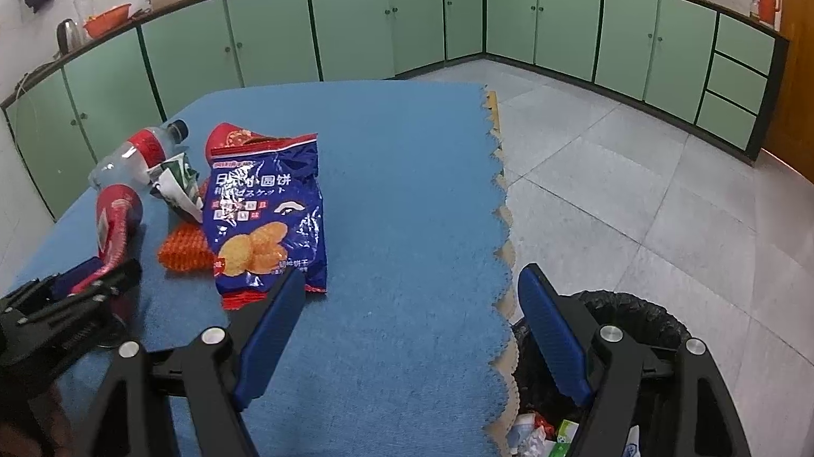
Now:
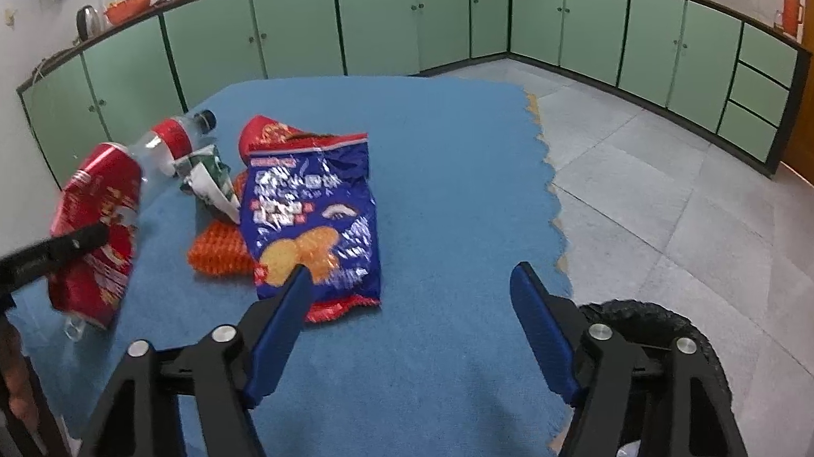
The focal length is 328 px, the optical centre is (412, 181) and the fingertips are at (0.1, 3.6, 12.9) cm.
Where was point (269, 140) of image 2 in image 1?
[231, 145]
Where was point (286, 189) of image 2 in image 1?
[244, 189]
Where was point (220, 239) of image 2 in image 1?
[185, 238]
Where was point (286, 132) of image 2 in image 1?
[247, 137]
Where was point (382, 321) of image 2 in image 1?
[328, 309]
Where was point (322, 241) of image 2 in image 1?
[273, 235]
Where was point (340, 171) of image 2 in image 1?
[293, 170]
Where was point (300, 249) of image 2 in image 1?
[253, 243]
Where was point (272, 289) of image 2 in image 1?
[229, 279]
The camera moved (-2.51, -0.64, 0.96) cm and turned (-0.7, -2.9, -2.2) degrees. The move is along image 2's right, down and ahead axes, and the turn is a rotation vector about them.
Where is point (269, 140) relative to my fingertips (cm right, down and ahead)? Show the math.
Match in image 1: (231, 145)
Lens distortion: too large to triangulate
Depth by eye ~ 26.2 cm
Right of the camera ~ -12.4 cm
Down from the camera ~ -3.5 cm
From the fingertips = (right, down, depth) - fingertips = (-12.4, -3.5, 26.2) - (0.1, 3.6, 12.9) = (-12.5, -7.1, 13.3) cm
Would the fingertips close on that exact spot? no
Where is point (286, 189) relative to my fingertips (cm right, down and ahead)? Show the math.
Match in image 1: (244, 189)
Lens distortion: too large to triangulate
Depth by eye ~ 20.5 cm
Right of the camera ~ -8.3 cm
Down from the camera ~ 0.5 cm
From the fingertips = (right, down, depth) - fingertips = (-8.3, 0.5, 20.5) - (0.1, 3.6, 12.9) = (-8.4, -3.1, 7.6) cm
Would the fingertips close on that exact spot? no
